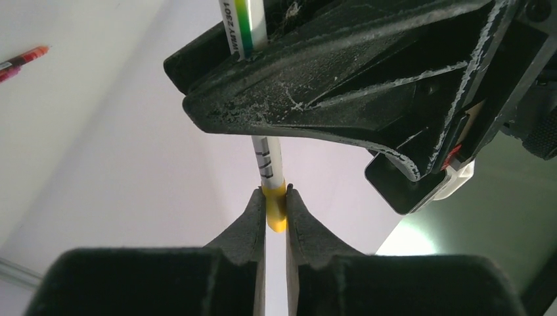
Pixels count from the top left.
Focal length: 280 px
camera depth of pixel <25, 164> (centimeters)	54.6
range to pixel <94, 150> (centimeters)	72.5
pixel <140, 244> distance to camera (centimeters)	80.5
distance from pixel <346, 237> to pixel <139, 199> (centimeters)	62.8
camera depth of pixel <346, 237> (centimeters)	90.2
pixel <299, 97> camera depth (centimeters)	8.1
